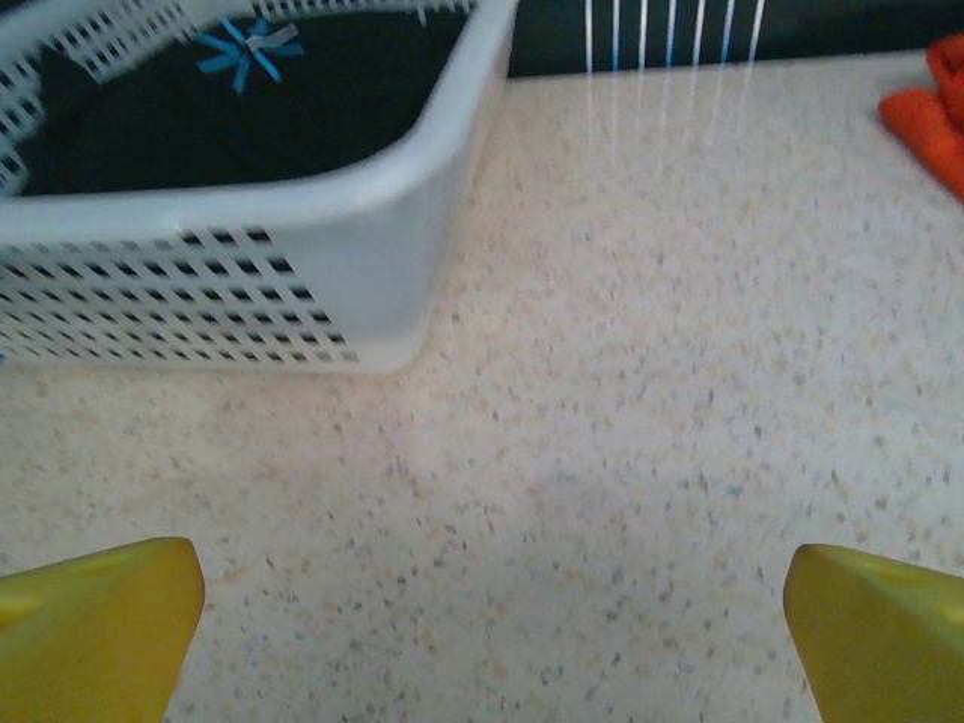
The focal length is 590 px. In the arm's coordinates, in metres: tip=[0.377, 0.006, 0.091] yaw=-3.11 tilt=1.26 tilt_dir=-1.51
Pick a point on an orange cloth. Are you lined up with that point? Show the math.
Orange cloth: pixel (922, 116)
Spot straight below the gripper: (525, 712)
Gap right in the picture ≈ 0.209 m
Gap up in the picture ≈ 0.250 m
Picture right, in the arm's axes = (cos(yaw), sin(yaw)) = (cos(-3.11), sin(-3.11)) = (-1.000, -0.032)
Picture up, in the arm's axes = (-sin(yaw), cos(yaw)) = (0.032, -1.000)
Move = gap right × picture right + gap up × picture up = 0.209 × (-1.000, -0.032) + 0.250 × (0.032, -1.000) = (-0.201, -0.257) m
Target = tip + move = (0.377, 0.006) + (-0.201, -0.257) = (0.176, -0.251) m
Length of the move = √((-0.201)² + (-0.257)²) = 0.326 m
Lined up (within 0.02 m)? 0.326 ≥ 0.02, so no
